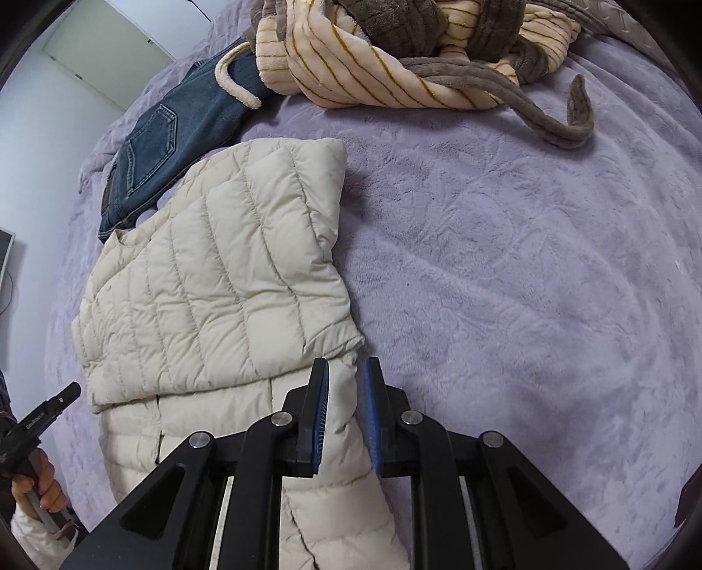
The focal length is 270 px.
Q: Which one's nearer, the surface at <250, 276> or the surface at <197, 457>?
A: surface at <197, 457>
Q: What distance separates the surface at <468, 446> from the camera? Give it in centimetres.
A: 6.7
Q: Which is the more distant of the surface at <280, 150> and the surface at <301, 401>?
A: surface at <280, 150>
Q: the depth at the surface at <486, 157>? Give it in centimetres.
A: 17.2
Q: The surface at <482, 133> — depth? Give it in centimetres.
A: 17.6
